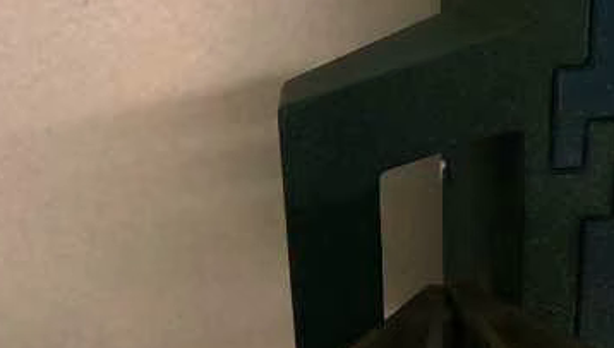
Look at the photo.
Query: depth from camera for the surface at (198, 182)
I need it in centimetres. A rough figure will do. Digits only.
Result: 14
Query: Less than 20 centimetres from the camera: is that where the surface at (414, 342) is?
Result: Yes.
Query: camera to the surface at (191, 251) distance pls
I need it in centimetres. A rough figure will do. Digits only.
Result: 15
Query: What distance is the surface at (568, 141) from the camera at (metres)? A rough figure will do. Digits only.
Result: 0.10
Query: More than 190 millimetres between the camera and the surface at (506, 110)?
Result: No.
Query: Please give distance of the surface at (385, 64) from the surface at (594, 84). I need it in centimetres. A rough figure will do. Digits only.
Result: 3
